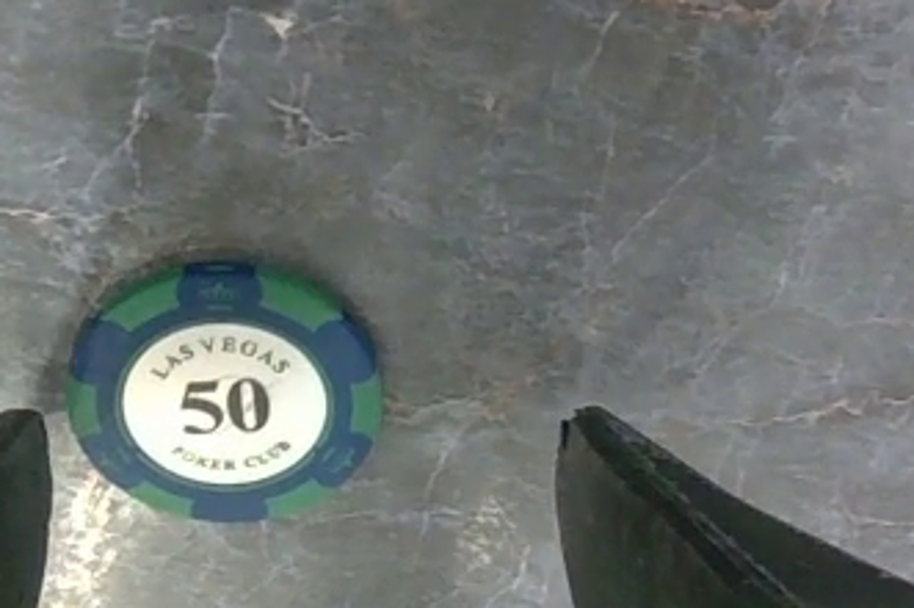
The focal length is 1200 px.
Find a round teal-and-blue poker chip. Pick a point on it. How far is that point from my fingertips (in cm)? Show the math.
Where the fingertips would meet: pixel (301, 429), depth ≈ 15.0 cm
Round teal-and-blue poker chip: pixel (227, 388), depth ≈ 15.0 cm
Forward = object depth - fingertip depth = 15.0 - 15.0 = 0.0 cm
Right of the fingertips ≈ -0.9 cm
Down from the fingertips ≈ -0.5 cm
Distance = √(forward² + right² + down²) = √(0.0² + (-0.9)² + (-0.5)²) = 1.0 cm
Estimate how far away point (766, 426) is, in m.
0.16
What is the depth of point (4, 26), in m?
0.13
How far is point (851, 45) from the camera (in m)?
0.13
